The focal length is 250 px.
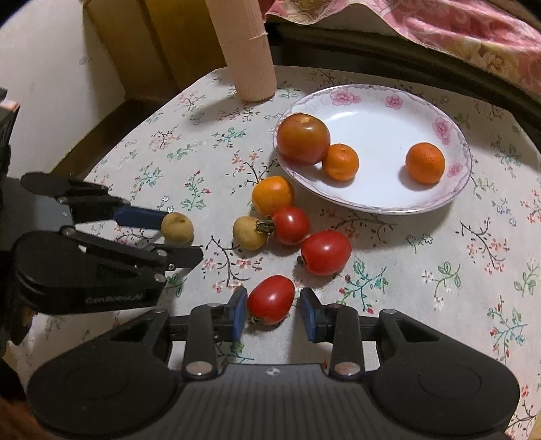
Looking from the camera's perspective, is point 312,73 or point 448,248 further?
point 312,73

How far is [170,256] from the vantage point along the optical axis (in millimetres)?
162

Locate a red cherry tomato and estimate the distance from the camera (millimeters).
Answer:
[270,299], 149 millimeters

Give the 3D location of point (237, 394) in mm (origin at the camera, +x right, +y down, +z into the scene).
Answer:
(-8, 35, 47)

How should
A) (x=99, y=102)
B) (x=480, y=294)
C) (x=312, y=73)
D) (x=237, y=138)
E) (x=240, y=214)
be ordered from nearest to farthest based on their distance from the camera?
(x=480, y=294) → (x=240, y=214) → (x=237, y=138) → (x=312, y=73) → (x=99, y=102)

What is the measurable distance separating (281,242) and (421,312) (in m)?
0.116

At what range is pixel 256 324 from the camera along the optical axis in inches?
6.47

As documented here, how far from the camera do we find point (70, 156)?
741 mm

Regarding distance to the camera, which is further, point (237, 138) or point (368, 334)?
point (237, 138)

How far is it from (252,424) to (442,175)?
0.733 ft

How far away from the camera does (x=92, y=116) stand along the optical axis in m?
0.751

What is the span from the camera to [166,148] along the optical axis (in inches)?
11.30

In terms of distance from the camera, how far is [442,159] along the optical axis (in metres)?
0.164

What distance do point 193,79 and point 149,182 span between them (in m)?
0.562

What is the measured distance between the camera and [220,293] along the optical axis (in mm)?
181

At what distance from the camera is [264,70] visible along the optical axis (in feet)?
0.880

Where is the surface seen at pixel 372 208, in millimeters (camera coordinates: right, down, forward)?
(64, -17, 154)

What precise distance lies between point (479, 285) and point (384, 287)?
8.0cm
